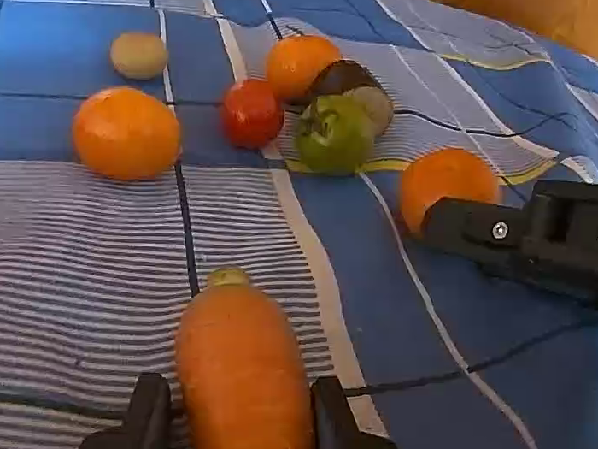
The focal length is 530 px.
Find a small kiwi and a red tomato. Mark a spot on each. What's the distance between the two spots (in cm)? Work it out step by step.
Small kiwi: at (140, 56), depth ≈ 24.1 cm
Red tomato: at (253, 113), depth ≈ 20.9 cm
Gap in the image plane ≈ 6.6 cm
Depth gap = 24.1 - 20.9 = 3.2 cm
Straight-line distance = √(gap in the image plane² + depth gap²) = √(6.6² + 3.2²) = 7.3 cm
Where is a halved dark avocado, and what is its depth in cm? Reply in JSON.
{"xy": [354, 90], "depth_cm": 21.8}
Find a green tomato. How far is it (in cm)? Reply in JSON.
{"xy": [332, 134], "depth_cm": 20.2}
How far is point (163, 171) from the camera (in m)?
0.191
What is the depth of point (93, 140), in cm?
17.5
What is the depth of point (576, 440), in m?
0.133
